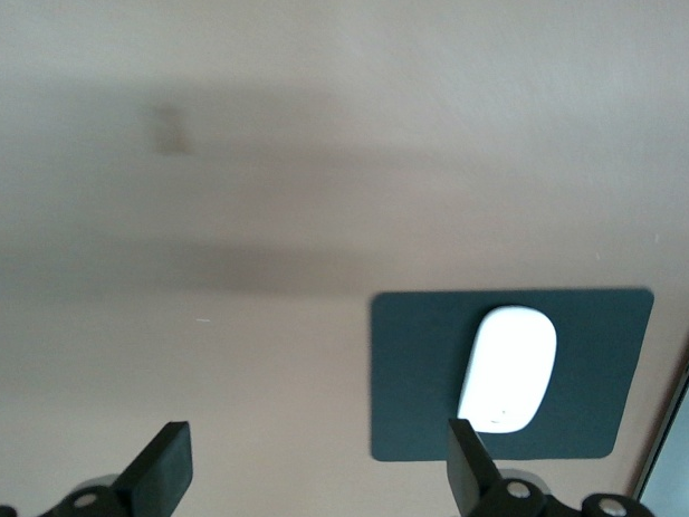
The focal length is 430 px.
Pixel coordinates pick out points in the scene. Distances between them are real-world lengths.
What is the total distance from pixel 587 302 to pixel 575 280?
2.1 cm

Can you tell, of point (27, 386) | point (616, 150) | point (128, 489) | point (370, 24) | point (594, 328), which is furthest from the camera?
point (27, 386)

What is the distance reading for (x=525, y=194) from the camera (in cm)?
28.1

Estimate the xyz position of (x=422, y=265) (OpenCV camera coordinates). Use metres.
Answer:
(0.054, 0.005, 0.302)

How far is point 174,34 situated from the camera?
24.8 cm

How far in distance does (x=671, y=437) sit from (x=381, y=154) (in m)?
0.333

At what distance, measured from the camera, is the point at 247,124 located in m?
0.267

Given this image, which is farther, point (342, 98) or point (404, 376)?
point (404, 376)

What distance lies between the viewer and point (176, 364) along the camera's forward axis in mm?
336

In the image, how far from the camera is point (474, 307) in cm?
31.4

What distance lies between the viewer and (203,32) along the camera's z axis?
0.812ft

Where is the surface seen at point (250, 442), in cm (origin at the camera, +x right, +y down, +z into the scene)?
(-8.0, 15.8, 36.7)

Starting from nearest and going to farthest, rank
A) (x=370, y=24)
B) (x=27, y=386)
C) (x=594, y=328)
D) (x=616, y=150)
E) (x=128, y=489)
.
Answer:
(x=128, y=489) → (x=370, y=24) → (x=616, y=150) → (x=594, y=328) → (x=27, y=386)

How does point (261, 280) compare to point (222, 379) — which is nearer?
point (261, 280)

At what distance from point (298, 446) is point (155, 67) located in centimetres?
30.4

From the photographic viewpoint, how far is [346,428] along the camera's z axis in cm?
35.9

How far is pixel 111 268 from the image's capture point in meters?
0.304

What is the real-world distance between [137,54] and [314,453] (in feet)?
1.067

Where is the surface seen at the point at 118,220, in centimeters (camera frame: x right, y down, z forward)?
(-15.2, -2.5, 29.1)

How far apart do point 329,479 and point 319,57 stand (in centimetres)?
34.1

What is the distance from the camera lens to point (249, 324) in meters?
0.321

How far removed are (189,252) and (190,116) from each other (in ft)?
0.297

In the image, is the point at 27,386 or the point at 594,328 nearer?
the point at 594,328
